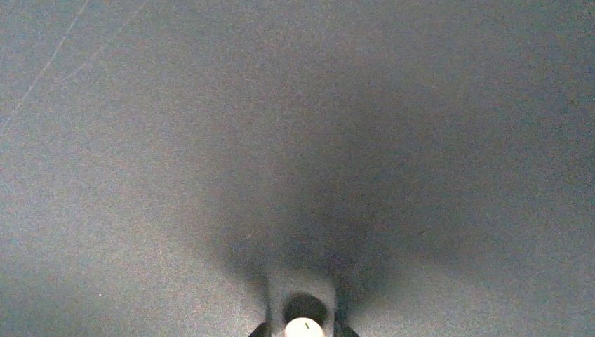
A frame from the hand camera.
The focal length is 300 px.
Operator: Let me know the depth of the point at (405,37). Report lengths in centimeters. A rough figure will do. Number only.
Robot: 10
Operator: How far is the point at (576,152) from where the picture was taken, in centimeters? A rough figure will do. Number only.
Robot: 10
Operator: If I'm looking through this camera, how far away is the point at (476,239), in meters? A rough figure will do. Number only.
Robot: 0.10
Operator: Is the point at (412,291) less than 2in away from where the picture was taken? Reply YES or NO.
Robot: NO
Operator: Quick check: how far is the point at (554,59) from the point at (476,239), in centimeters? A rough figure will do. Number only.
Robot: 6
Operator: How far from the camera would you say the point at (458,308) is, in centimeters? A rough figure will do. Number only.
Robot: 11
